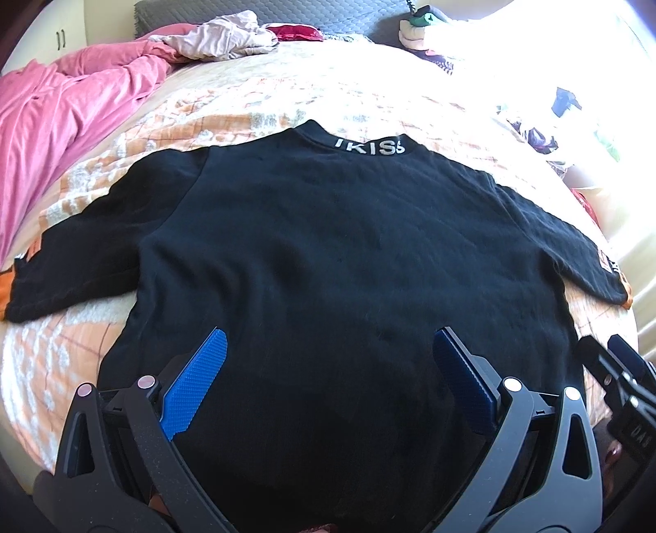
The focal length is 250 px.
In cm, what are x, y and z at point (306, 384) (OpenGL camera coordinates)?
(-1.1, -6.9, -13.0)

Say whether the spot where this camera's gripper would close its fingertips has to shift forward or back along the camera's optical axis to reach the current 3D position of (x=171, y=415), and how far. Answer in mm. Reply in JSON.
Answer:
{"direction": "back", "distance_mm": 73}

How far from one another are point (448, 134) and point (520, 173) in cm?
15.5

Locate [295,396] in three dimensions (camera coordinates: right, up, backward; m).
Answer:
(-0.017, -0.075, -0.126)

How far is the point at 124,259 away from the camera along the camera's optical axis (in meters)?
0.158

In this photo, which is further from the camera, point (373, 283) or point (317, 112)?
point (317, 112)

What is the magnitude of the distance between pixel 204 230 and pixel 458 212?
0.813ft

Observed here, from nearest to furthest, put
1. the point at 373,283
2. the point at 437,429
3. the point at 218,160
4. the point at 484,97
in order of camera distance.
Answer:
the point at 437,429 → the point at 373,283 → the point at 218,160 → the point at 484,97

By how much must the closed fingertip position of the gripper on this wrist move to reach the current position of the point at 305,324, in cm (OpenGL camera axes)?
(-1.3, -0.4, -2.3)

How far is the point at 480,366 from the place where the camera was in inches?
2.93

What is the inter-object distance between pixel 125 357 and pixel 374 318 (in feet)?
0.545

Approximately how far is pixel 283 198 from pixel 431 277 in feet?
0.469

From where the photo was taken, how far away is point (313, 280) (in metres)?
0.175

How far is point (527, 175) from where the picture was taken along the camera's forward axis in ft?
1.134

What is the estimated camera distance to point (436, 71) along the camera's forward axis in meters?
0.846

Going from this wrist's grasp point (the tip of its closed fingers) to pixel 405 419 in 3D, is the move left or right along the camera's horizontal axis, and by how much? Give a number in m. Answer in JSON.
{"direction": "right", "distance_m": 0.047}

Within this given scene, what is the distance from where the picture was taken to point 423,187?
254 mm

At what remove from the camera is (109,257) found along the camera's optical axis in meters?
0.159

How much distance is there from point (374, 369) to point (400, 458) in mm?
61

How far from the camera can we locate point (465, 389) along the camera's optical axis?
75 millimetres

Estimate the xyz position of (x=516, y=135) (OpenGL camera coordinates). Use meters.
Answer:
(0.508, 0.339, -0.470)

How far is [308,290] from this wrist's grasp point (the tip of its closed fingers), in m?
0.044

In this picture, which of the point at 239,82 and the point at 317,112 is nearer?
the point at 317,112

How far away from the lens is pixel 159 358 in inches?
4.71

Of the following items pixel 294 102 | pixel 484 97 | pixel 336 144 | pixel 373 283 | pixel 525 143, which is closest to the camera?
pixel 373 283

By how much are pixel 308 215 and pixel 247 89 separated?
39.8 centimetres

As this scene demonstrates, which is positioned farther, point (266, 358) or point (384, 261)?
point (384, 261)
